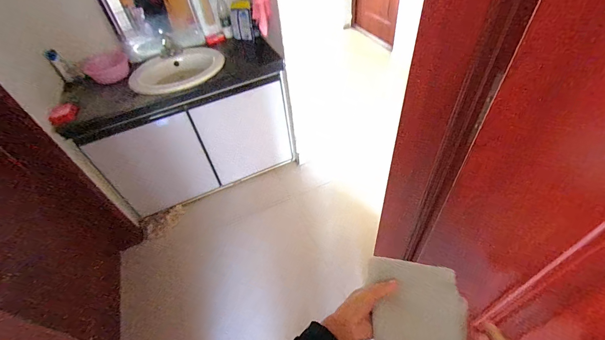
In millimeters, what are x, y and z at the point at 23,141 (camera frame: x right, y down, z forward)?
(-576, -59, 595)

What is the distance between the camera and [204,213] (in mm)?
1960

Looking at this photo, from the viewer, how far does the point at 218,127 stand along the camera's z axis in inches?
68.63

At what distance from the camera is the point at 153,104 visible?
1411 millimetres

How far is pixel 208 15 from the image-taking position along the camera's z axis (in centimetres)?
158.1

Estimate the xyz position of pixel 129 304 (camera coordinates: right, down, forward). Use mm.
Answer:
(-1066, 827, 1773)

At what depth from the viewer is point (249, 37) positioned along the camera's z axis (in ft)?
5.392

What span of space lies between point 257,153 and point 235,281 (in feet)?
3.017

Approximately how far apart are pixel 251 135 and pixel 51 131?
988 mm

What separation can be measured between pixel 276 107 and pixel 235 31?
0.484 meters

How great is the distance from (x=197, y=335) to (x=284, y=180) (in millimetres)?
1161

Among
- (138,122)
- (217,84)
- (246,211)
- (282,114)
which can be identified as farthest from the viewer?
(246,211)

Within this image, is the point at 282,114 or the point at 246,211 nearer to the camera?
the point at 282,114

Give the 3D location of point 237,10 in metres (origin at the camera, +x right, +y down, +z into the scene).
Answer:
(-0.362, -0.886, 1.606)

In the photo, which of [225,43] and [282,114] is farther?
[282,114]

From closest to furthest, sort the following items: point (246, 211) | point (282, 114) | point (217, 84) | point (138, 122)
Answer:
point (138, 122)
point (217, 84)
point (282, 114)
point (246, 211)

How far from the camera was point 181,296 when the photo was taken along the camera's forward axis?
191.3cm

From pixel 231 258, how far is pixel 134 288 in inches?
23.99

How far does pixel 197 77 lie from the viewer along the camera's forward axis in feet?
4.952

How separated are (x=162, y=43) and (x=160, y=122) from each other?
439 millimetres

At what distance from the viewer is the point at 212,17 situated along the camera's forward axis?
159.7 cm

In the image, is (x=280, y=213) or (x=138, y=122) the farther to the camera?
(x=280, y=213)

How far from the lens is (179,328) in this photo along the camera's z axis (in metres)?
1.863
